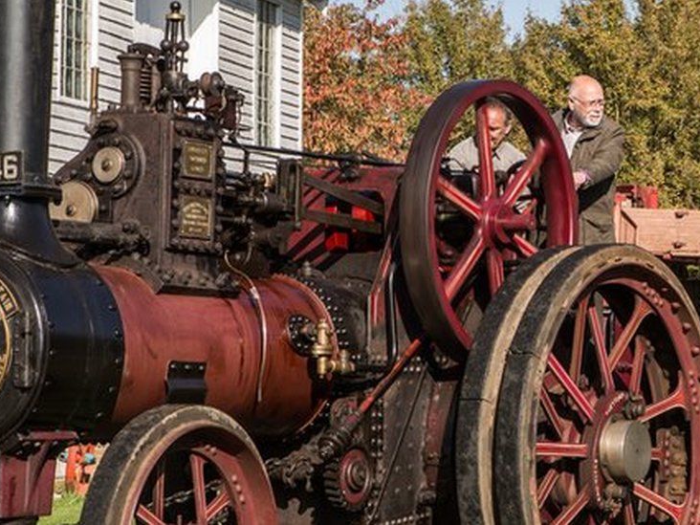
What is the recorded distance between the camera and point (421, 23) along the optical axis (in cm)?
4797

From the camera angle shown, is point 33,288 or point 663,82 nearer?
point 33,288

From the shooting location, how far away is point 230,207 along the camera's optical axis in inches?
251

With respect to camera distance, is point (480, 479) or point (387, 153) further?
point (387, 153)

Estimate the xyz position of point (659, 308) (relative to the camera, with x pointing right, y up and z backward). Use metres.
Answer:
(1.24, -0.18, -7.10)

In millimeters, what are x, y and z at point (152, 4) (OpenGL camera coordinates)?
(-2253, 2946, -20301)

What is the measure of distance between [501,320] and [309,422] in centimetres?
81

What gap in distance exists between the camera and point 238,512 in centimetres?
584

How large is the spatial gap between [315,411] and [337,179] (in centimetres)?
115

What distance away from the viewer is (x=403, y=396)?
6.76 m

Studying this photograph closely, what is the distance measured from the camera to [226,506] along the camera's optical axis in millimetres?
5880

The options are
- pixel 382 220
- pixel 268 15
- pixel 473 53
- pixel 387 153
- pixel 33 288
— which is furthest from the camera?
pixel 473 53

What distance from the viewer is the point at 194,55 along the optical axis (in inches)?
824

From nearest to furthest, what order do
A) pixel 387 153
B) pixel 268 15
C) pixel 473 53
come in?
1. pixel 268 15
2. pixel 387 153
3. pixel 473 53

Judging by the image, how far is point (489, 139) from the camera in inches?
276

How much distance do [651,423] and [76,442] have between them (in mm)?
2811

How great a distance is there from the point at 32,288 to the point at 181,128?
34.9 inches

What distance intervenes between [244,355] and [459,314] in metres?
1.17

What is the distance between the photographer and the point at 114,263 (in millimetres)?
6005

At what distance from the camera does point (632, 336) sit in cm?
709

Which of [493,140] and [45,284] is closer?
[45,284]

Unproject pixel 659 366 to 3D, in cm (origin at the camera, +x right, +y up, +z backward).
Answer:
(128, -43, -735)

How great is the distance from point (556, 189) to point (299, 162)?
121cm
